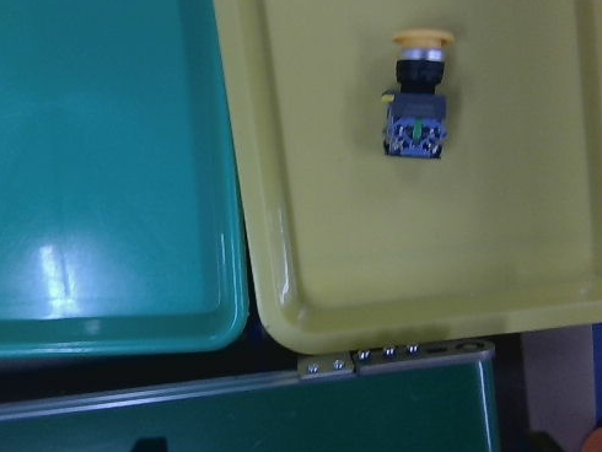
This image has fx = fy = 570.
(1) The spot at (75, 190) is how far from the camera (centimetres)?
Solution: 38.5cm
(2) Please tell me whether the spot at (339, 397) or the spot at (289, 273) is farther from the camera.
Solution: the spot at (289, 273)
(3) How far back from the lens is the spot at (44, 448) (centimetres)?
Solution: 33.4cm
